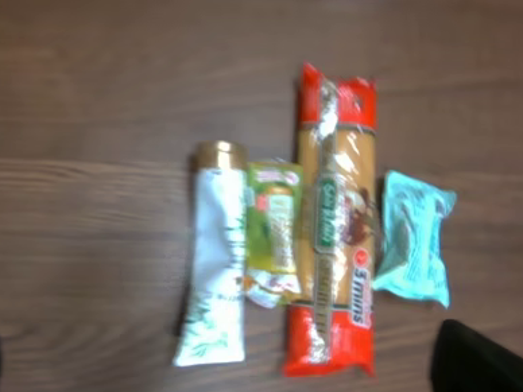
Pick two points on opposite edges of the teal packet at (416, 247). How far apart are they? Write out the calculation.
True size ≈ 12.7 cm
Opposite edges: (410, 299), (425, 181)
Size in pixels = sqrt((425 - 410)^2 + (299 - 181)^2) = 119 px
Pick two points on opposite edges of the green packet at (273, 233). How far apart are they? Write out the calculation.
True size ≈ 13.8 cm
Opposite edges: (272, 306), (274, 162)
Size in pixels = sqrt((274 - 272)^2 + (306 - 162)^2) = 144 px
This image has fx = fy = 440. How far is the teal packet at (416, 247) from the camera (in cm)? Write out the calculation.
Distance from the camera = focal length * true size / size in pixels = 440 * 12.7 / 119 = 47.0 cm
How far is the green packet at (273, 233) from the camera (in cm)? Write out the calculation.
Distance from the camera = focal length * true size / size in pixels = 440 * 13.8 / 144 = 42.2 cm
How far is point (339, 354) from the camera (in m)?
0.41
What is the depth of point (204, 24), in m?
0.49
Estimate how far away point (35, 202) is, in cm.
43.7
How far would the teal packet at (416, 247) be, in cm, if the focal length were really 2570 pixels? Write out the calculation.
Distance from the camera = focal length * true size / size in pixels = 2570 * 12.7 / 119 = 274.3 cm
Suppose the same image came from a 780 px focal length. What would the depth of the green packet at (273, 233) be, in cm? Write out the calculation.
Distance from the camera = focal length * true size / size in pixels = 780 * 13.8 / 144 = 74.8 cm
